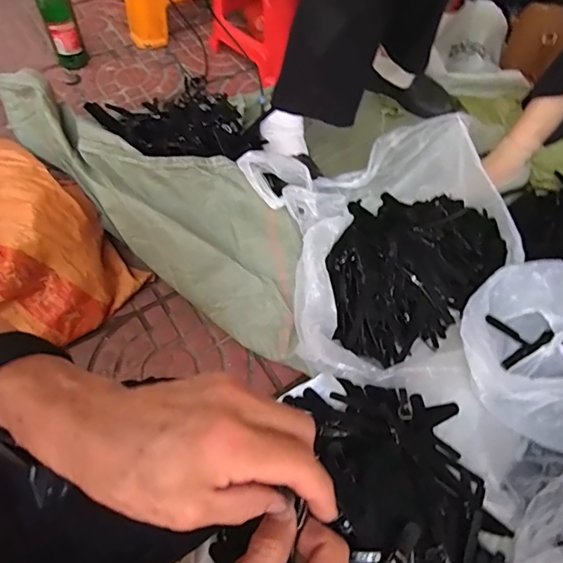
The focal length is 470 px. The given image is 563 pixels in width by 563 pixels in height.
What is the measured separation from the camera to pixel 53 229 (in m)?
0.68

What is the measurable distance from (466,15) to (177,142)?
30.58 inches

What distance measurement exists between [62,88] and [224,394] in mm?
1121

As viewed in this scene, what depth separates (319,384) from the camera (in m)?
0.66

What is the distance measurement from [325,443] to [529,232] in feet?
1.73

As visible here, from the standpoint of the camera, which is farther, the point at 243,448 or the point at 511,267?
the point at 511,267

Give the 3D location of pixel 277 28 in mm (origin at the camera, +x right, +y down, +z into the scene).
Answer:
(-9, -566, 1056)

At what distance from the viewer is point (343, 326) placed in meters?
0.67

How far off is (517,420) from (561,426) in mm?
48

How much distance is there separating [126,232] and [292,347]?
1.049 ft

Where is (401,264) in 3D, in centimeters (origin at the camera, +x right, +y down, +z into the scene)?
(16.8, -2.4, 65.9)

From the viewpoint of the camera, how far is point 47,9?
1.00m

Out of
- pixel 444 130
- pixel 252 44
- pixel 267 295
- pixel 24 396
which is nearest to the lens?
pixel 24 396

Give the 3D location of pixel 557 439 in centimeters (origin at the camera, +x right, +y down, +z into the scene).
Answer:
(33.8, 19.3, 57.7)

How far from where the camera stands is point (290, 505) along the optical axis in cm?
25.2

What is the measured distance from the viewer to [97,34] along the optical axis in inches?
48.80

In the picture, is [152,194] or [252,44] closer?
[152,194]

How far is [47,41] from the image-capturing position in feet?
3.72

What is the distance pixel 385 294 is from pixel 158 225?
35.5 centimetres

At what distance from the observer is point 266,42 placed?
3.586 feet

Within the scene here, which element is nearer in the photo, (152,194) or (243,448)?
(243,448)

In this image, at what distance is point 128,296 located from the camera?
0.78m

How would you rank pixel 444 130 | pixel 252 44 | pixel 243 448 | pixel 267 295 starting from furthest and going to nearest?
pixel 252 44
pixel 444 130
pixel 267 295
pixel 243 448
